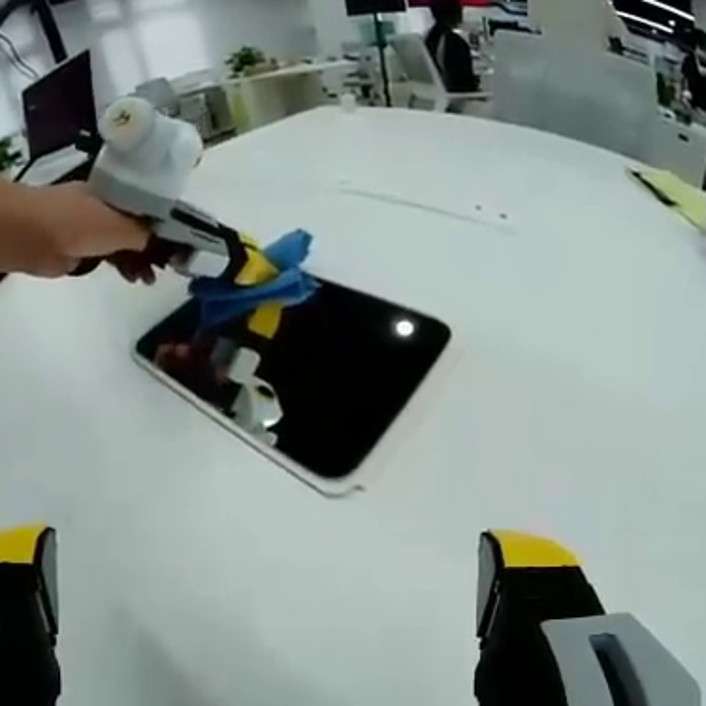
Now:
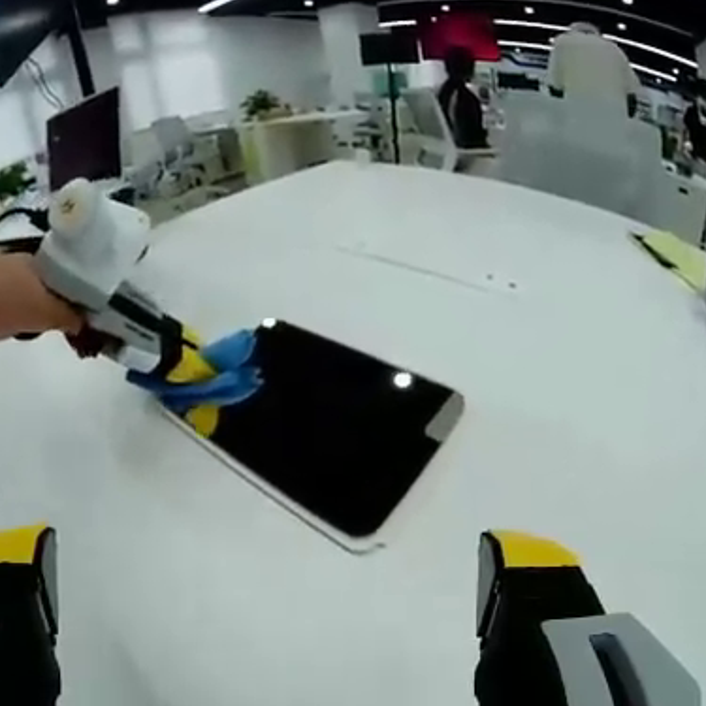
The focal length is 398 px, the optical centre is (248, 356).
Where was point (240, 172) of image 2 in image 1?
[229, 129]
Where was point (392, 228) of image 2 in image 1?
[376, 166]
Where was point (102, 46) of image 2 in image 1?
[77, 17]
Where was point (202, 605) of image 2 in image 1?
[171, 558]
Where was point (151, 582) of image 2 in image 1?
[121, 536]
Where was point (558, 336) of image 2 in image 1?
[553, 266]
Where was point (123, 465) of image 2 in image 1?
[97, 418]
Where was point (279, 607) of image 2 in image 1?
[250, 558]
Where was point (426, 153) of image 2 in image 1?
[416, 98]
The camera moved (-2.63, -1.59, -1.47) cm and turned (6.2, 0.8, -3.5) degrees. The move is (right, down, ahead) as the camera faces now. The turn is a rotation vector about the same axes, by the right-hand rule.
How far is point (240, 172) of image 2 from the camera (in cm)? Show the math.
Match in image 1: (229, 129)
Lens distortion: too large to triangulate
Depth by eye ≈ 455.9 cm
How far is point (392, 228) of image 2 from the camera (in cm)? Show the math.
Match in image 1: (376, 166)
Lens distortion: too large to triangulate
Depth by eye ≈ 60.9 cm
